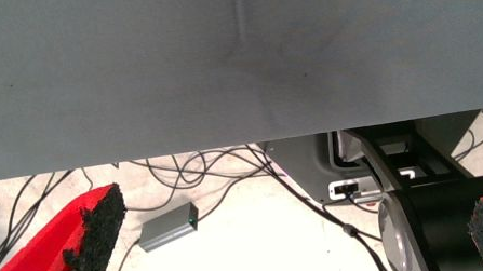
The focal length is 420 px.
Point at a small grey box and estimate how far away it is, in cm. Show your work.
Position in the image: (169, 227)
Edge pixels: (138, 241), (197, 213)
Apparent size = sqrt((197 - 138)**2 + (241 - 213)**2) = 65 px
Real size ~ 22.7 cm
Distance = focal length * real size / apparent size = 420 * 22.7 / 65 = 146.7 cm
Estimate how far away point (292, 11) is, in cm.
21.2
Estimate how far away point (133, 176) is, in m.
1.383
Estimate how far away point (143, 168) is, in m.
1.368
